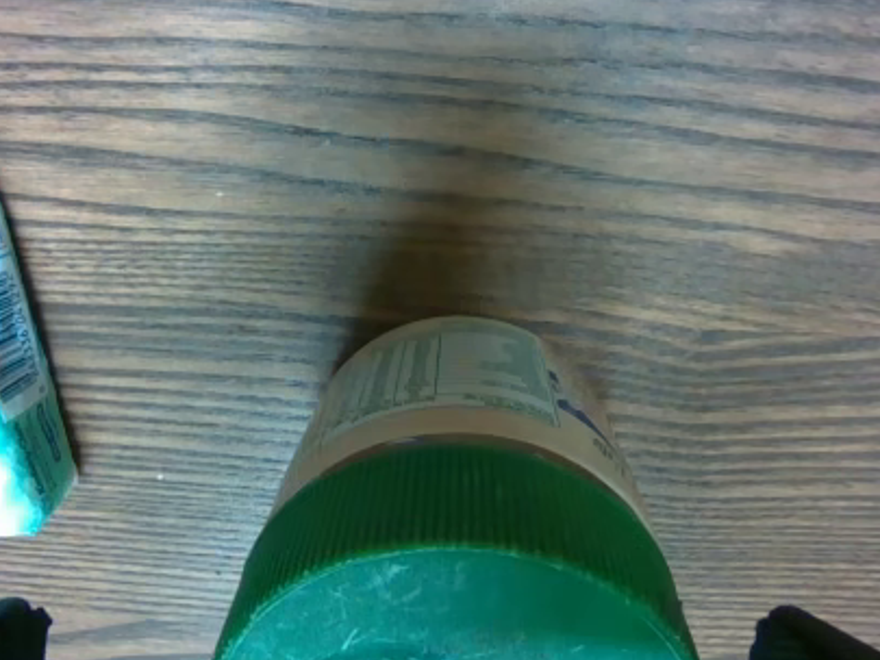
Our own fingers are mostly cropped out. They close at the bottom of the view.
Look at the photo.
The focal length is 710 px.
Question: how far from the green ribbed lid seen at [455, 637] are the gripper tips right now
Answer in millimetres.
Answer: The distance from the fingertips to the green ribbed lid seen at [455, 637] is 17 millimetres.

